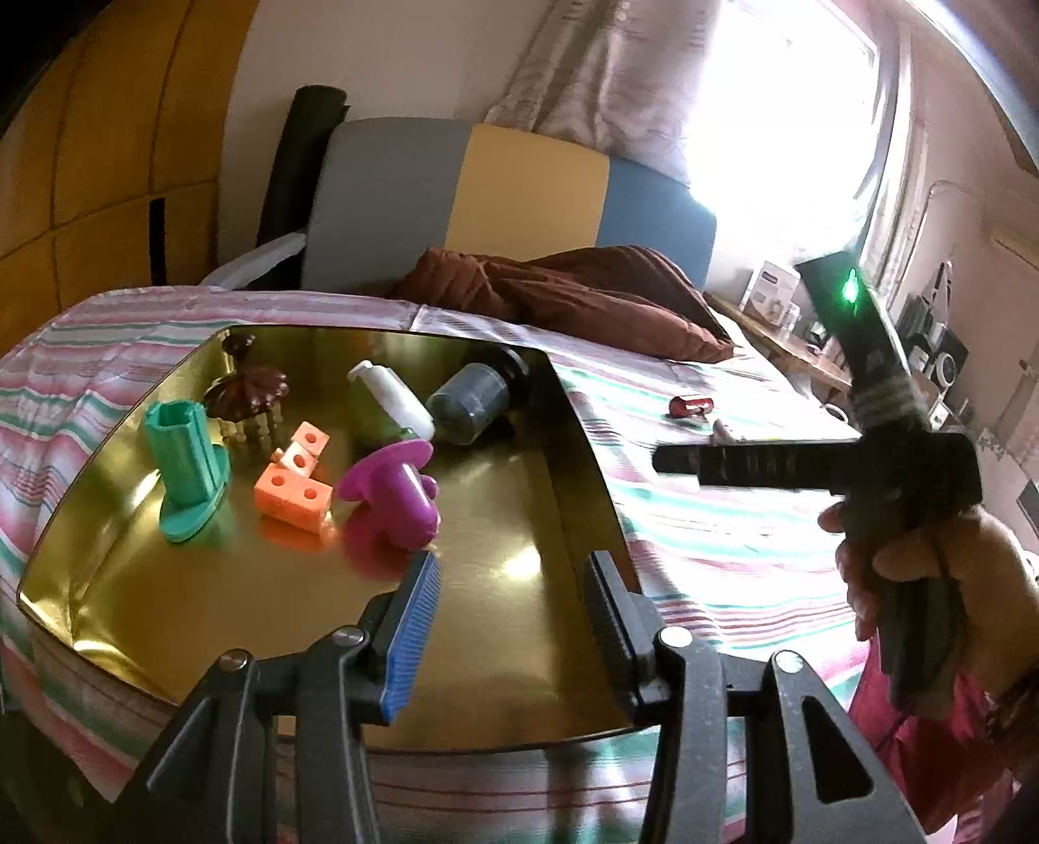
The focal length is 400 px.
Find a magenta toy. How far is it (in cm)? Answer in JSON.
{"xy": [388, 479], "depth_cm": 19.6}
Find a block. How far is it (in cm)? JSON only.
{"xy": [286, 496], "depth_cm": 18.2}
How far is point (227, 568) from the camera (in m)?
0.162
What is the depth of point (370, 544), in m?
0.202
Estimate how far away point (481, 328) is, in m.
0.459
